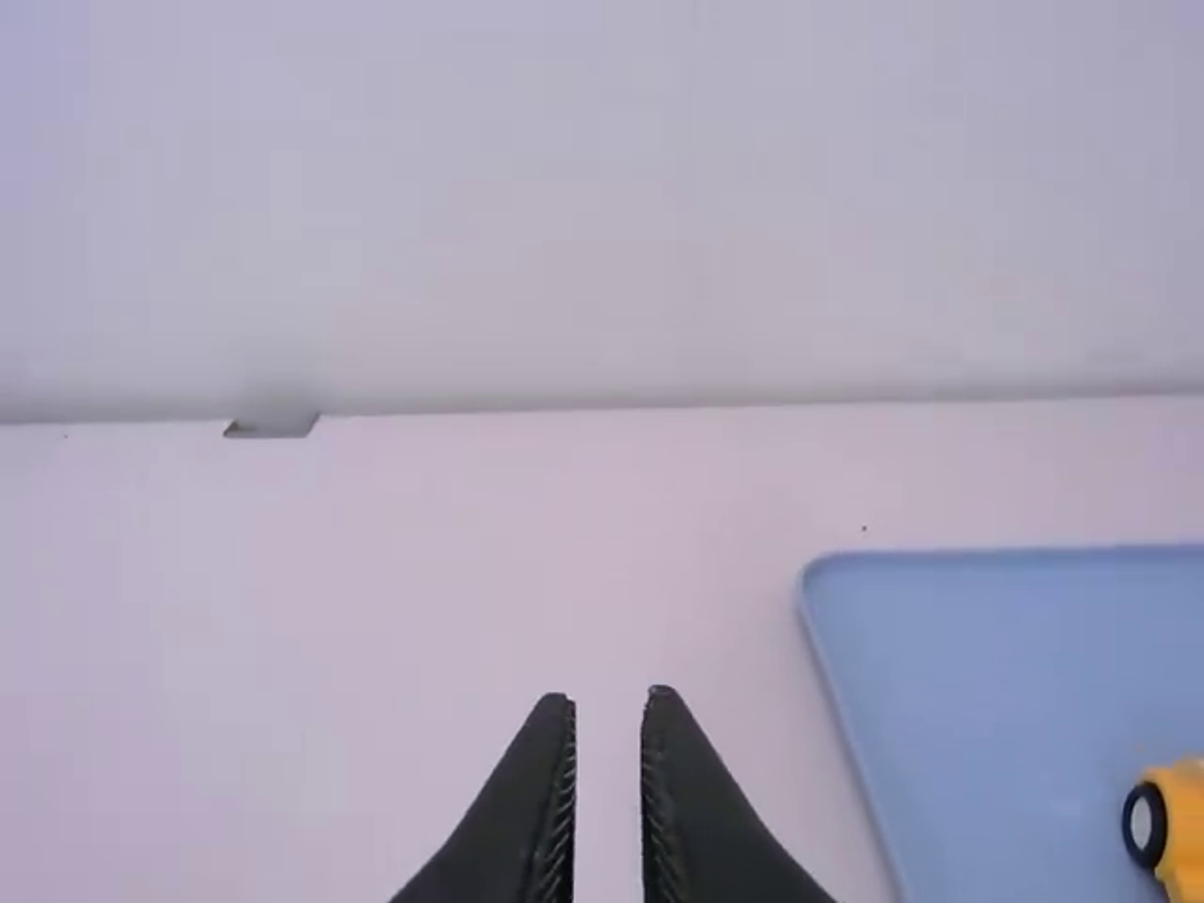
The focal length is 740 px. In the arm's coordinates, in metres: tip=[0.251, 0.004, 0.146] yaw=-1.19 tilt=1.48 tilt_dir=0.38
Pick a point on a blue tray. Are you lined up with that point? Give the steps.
Blue tray: at (1009, 685)
Going straight down, the gripper lands: below the image
Error right in the image ≈ 0.181 m
Error up in the image ≈ 0.171 m
Image right, in the arm's axes = (cos(yaw), sin(yaw)) = (cos(-1.19), sin(-1.19)) = (0.372, -0.928)
Image up, in the arm's axes = (-sin(yaw), cos(yaw)) = (0.928, 0.372)
Move = error right * image right + error up * image up = 0.181 * (0.372, -0.928) + 0.171 * (0.928, 0.372) = (0.226, -0.104) m
New position = tip + move = (0.251, 0.004) + (0.226, -0.104) = (0.477, -0.100) m
Distance to move = sqrt(0.226^2 + (-0.104)^2) = 0.249 m
Lined up (within 0.02 m)? 0.249 >= 0.02, so no
